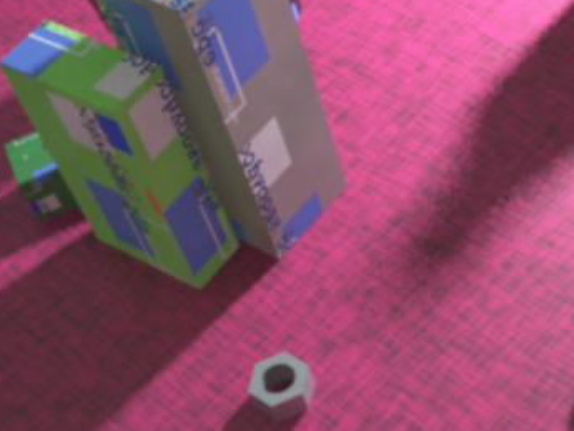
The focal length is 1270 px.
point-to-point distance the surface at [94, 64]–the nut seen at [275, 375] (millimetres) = 203
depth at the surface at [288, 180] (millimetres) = 781
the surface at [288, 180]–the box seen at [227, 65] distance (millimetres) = 107
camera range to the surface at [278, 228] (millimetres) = 791
